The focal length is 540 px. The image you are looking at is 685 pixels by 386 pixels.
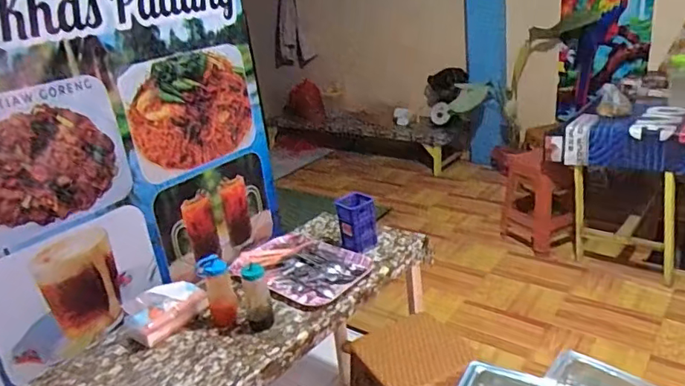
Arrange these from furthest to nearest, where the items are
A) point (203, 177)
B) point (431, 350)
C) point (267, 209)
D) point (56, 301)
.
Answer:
point (267, 209), point (203, 177), point (56, 301), point (431, 350)

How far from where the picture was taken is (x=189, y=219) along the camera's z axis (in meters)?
2.151

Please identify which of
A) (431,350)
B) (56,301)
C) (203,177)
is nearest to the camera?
(431,350)

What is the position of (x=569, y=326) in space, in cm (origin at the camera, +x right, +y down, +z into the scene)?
(107.2, 63.3, 253.4)

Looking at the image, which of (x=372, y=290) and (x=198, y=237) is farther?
(x=198, y=237)

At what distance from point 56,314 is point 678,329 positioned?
8.136 ft

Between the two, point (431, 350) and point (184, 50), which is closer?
point (431, 350)

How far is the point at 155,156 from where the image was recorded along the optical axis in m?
1.986

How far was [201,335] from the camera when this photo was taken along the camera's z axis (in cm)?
142.3

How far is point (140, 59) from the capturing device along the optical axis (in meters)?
1.940

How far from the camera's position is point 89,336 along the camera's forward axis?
180.9 centimetres

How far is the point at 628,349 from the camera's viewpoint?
2298 millimetres

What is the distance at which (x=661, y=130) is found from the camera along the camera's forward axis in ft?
8.043

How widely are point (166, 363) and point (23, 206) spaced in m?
0.721

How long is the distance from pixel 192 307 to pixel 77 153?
2.381 ft

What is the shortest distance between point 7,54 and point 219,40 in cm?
79.7

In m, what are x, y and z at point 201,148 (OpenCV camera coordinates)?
(-0.571, -0.180, 2.166)

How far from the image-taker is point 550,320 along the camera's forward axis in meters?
2.595

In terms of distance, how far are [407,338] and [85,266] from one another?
42.93 inches

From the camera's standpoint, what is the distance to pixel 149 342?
1.392 metres

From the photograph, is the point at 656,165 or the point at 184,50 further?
the point at 656,165

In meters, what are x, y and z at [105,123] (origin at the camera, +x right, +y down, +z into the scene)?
(-0.809, -0.239, 1.835)

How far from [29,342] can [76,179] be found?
51.9cm
